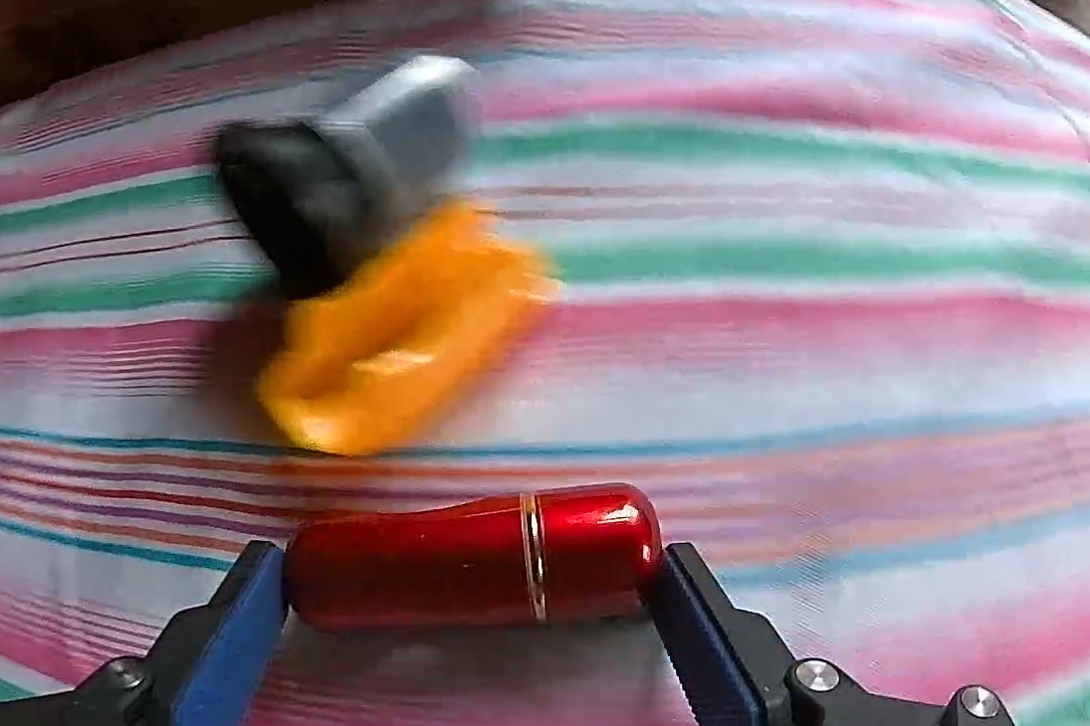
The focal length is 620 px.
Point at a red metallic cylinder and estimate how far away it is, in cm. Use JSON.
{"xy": [558, 553], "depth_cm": 10.4}
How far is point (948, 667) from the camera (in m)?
0.093
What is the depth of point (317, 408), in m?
0.125
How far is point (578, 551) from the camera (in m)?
0.104
